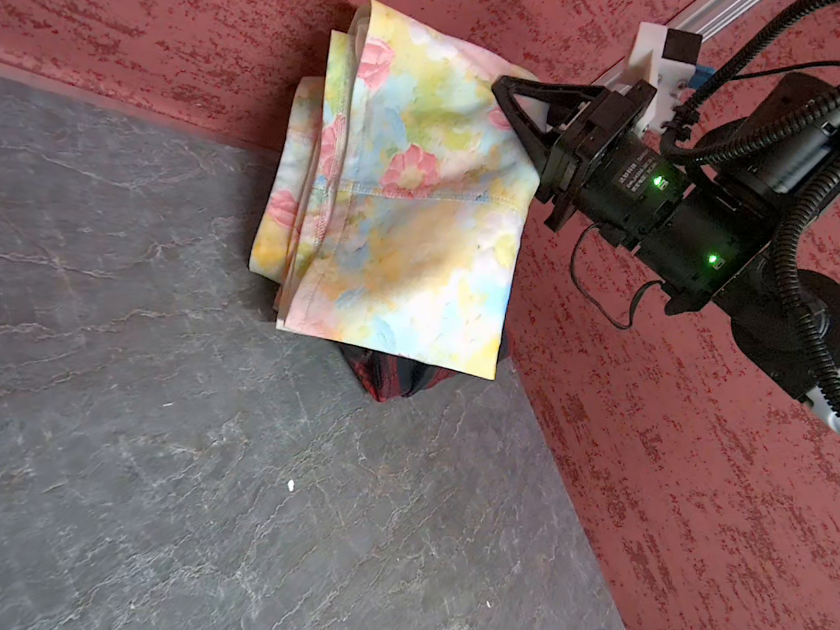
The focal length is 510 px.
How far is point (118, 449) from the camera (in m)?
0.278
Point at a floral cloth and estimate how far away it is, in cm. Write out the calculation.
Pixel: (391, 229)
Edge pixels: (364, 347), (440, 34)
Apparent span = √((440 − 364)² + (347 − 34)²) = 322 px
Actual span ≈ 22.5 cm
Depth = focal length × actual span ÷ apparent span = 510 × 22.5 ÷ 322 = 35.6 cm
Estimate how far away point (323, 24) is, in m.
0.401
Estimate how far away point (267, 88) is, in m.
0.440
